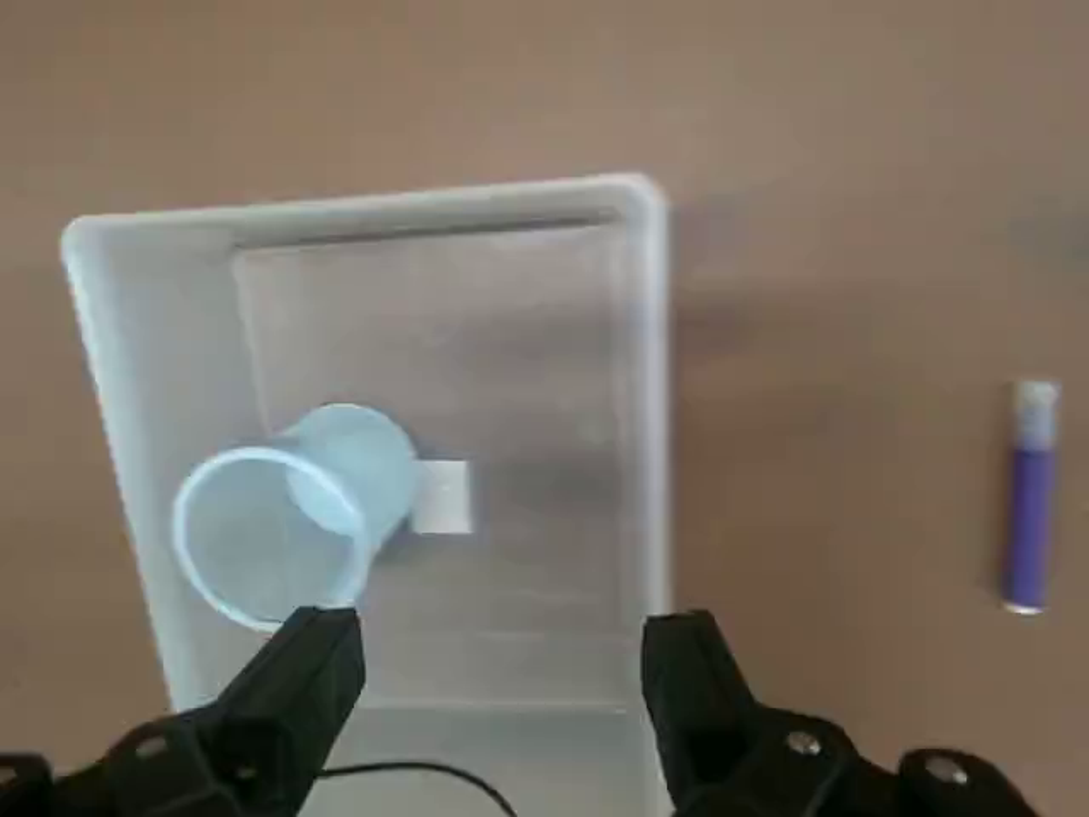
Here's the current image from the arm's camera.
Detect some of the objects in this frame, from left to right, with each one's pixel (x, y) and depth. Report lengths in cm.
- clear plastic cup: [300, 516]; 39.6 cm
- white plastic bin: [518, 334]; 35.7 cm
- purple marker: [1035, 405]; 34.1 cm

